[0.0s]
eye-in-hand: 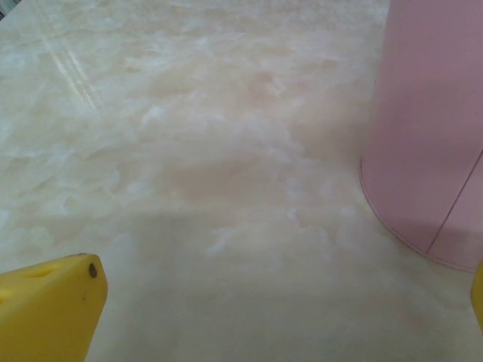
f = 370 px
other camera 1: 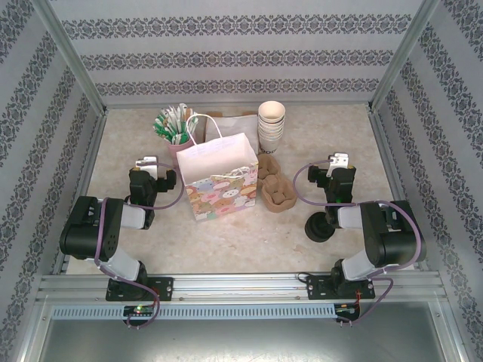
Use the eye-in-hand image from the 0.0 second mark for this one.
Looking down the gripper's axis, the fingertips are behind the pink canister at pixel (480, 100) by 1.2 inches.
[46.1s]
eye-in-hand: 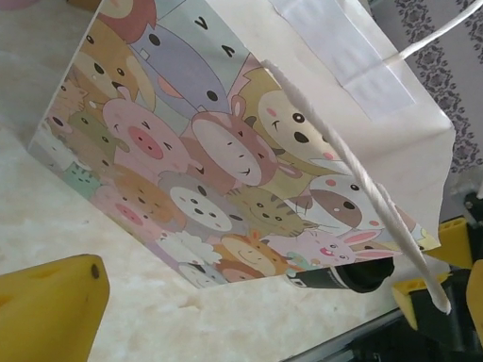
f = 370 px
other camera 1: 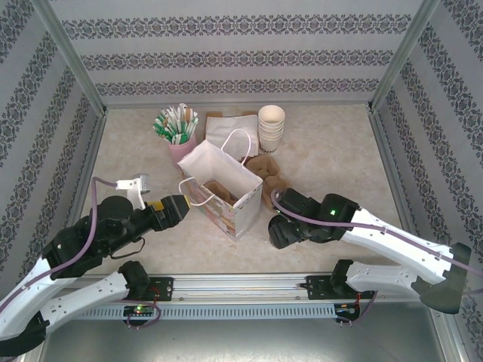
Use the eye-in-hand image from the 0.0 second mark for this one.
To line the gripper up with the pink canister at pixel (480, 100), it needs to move 2.1 inches right.
